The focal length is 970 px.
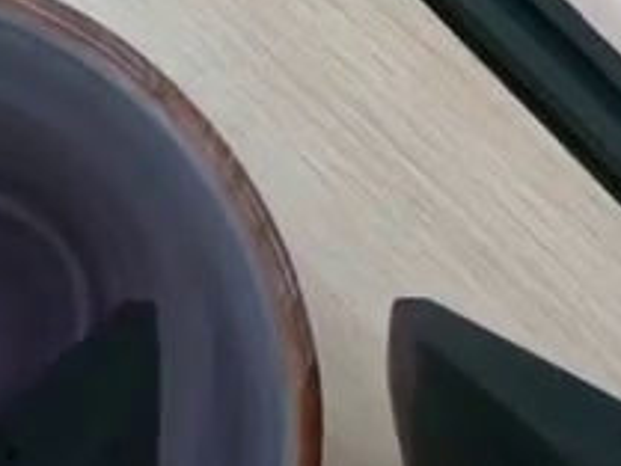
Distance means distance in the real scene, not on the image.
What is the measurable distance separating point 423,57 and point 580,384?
12.7 cm

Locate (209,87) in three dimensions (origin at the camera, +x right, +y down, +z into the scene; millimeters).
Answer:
(-20, -29, 191)

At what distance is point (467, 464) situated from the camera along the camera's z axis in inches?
3.44

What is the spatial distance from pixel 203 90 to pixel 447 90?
0.051 m

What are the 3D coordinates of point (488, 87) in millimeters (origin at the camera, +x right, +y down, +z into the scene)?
(36, -30, 205)

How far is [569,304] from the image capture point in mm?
211

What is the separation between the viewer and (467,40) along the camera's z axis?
0.222 meters

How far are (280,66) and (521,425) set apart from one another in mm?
128

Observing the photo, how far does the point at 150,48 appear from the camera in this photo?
0.614 ft

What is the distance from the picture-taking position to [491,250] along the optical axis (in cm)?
20.6

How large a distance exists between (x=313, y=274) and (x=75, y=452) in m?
0.129

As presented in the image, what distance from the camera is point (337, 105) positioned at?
197mm

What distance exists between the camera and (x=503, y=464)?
0.080 meters

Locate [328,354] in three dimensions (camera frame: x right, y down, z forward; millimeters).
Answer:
(3, 24, 198)

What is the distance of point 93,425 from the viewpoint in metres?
0.074

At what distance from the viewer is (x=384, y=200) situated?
200 mm

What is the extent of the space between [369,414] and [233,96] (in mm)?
69

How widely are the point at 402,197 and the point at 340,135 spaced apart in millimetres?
18
